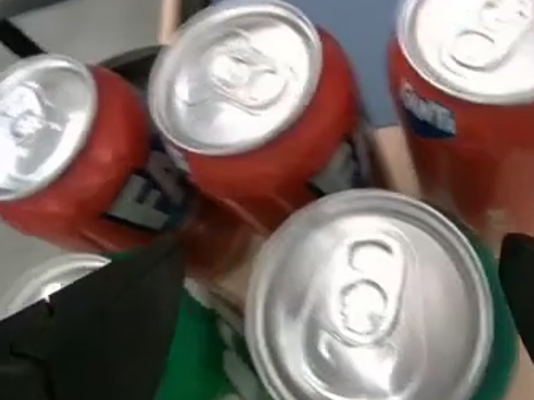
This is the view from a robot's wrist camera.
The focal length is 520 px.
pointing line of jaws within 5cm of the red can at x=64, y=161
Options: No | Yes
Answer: No
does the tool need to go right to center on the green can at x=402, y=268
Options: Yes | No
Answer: Yes
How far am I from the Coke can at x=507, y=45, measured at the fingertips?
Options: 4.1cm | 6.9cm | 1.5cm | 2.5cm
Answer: 6.9cm
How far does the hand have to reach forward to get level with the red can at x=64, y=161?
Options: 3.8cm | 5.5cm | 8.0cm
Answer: 5.5cm
